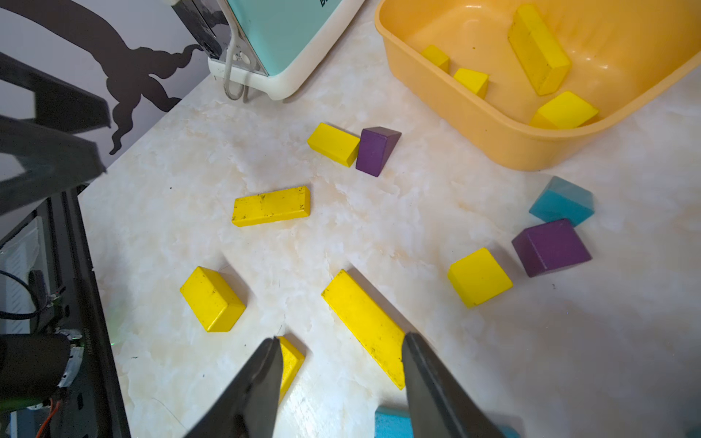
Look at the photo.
- If a robot wrongly reported which side of the small block at pixel 283,204 the small cube at pixel 548,245 is on, what did it report, left or right?
= left
- Would the small block at pixel 283,204 need a longer hook than the small cube at pixel 548,245 to pull it in to the camera?
= yes
- If this photo were printed on clear film and viewed from the front, would the small cube at pixel 548,245 be on the right or left of the small block at pixel 283,204?
= right
- To stretch a string straight from the camera to one object, which needs the shorter string, the small block at pixel 283,204 or the small cube at pixel 548,245?
= the small cube
